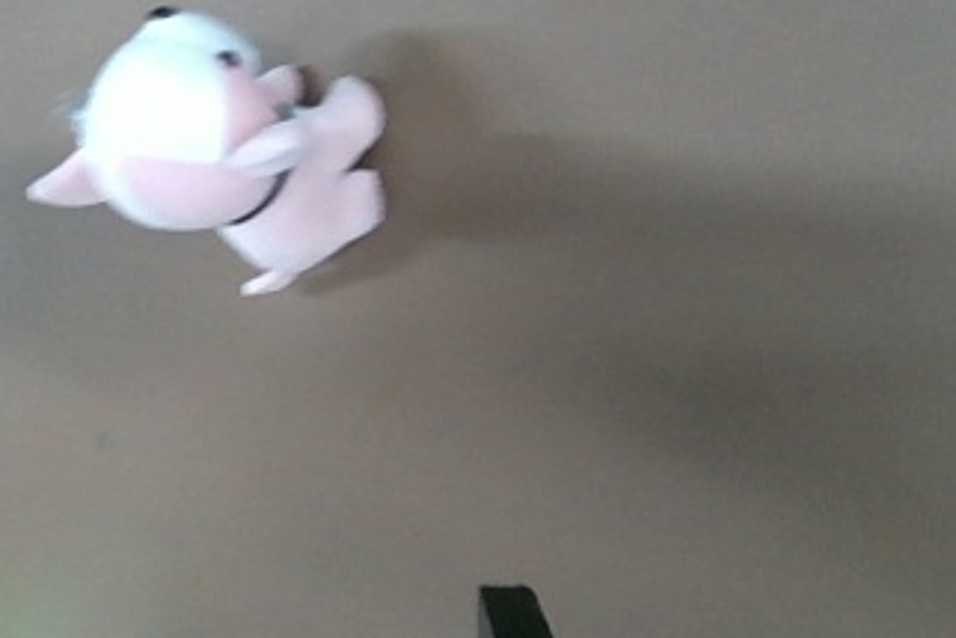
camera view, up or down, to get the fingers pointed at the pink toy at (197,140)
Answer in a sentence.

I'd say up.

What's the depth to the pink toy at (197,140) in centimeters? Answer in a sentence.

It's 56.6 cm away.

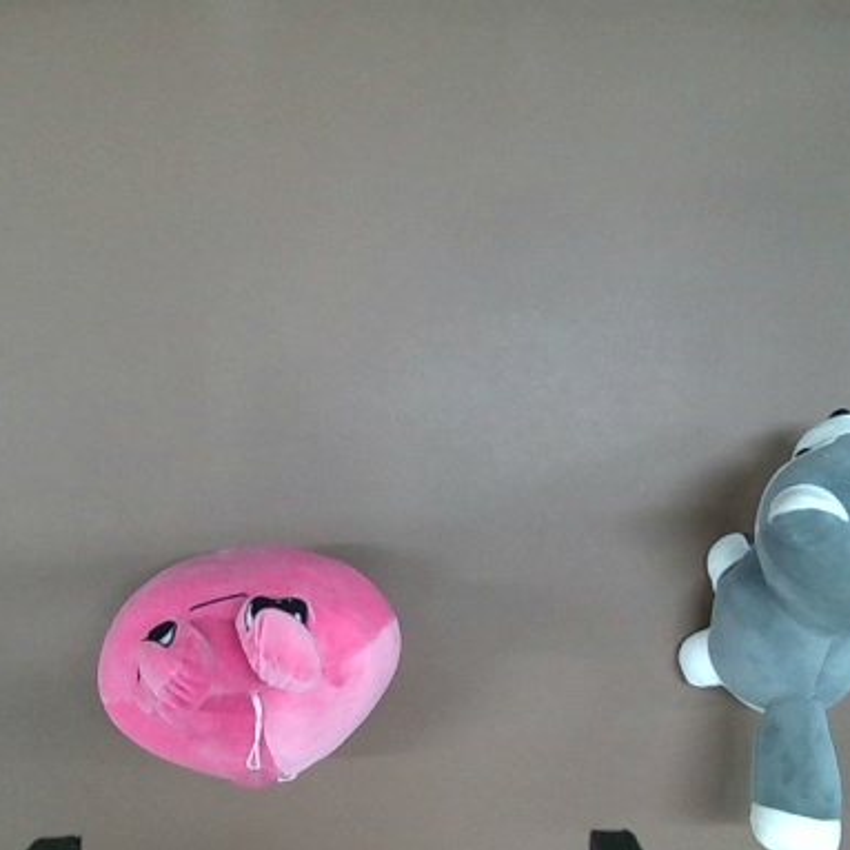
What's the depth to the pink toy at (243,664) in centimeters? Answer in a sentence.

It's 47.0 cm away.

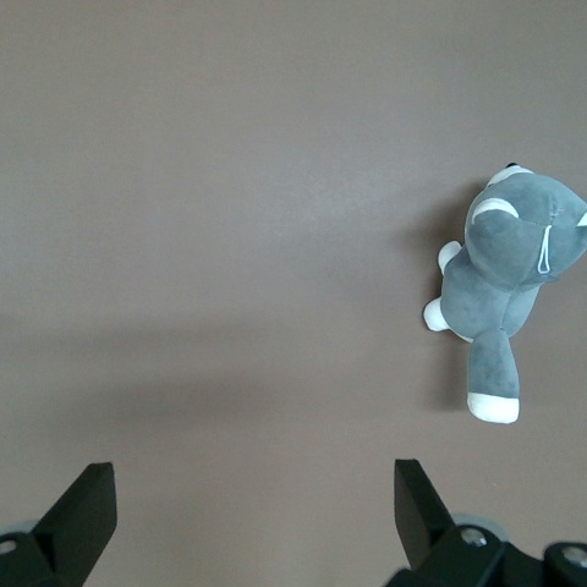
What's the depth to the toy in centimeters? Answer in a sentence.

It's 44.1 cm away.

